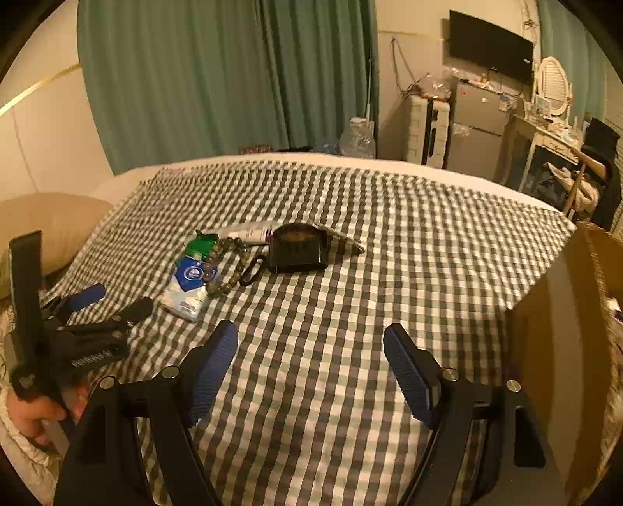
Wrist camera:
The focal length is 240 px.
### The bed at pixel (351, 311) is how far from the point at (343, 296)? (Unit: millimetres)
About 21 millimeters.

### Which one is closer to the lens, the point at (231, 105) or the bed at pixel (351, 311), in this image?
The bed at pixel (351, 311).

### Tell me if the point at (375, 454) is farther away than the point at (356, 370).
No

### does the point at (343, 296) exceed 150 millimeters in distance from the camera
Yes

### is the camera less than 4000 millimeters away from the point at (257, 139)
Yes

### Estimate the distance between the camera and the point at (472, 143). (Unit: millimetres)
I'd say 1178 millimeters.

